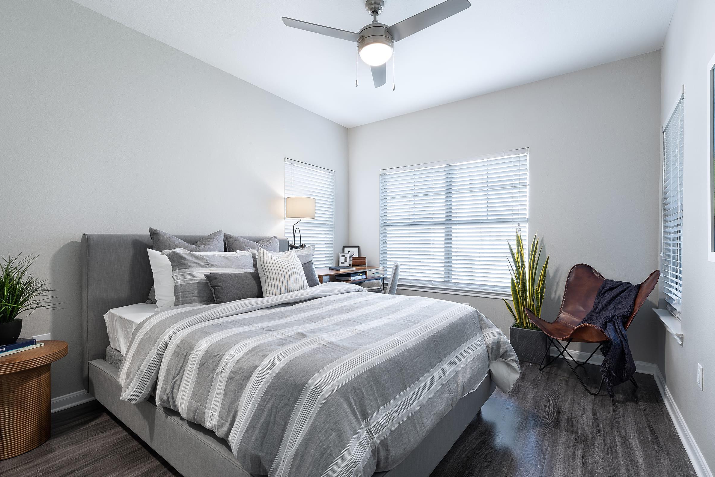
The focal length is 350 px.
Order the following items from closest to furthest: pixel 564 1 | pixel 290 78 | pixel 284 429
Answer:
pixel 284 429 < pixel 564 1 < pixel 290 78

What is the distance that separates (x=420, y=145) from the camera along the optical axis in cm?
437

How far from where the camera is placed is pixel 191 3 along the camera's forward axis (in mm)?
2417

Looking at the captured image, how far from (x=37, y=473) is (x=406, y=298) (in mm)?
2232

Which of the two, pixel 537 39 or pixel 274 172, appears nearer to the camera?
pixel 537 39

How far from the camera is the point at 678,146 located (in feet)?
7.91

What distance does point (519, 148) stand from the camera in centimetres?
367

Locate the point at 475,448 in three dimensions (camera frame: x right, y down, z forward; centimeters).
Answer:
(66, 117, 196)

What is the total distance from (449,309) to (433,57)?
7.26 feet

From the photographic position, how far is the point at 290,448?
1.13 m

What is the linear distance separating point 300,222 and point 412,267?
5.02 feet

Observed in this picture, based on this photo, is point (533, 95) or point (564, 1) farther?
point (533, 95)

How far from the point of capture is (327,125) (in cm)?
465

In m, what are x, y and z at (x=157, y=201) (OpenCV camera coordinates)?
(-1.65, -0.30, 2.88)

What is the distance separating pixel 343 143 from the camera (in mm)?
4960

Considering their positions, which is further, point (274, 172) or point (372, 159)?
point (372, 159)

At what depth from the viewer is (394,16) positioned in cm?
255

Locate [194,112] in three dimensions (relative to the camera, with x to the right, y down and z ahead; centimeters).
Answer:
(-146, -114, 315)

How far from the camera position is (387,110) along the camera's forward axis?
435 cm

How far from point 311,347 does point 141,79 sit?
2645 millimetres

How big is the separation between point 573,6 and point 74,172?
3.64 meters

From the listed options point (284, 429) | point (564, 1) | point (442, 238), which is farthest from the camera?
point (442, 238)

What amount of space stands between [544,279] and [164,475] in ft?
10.9
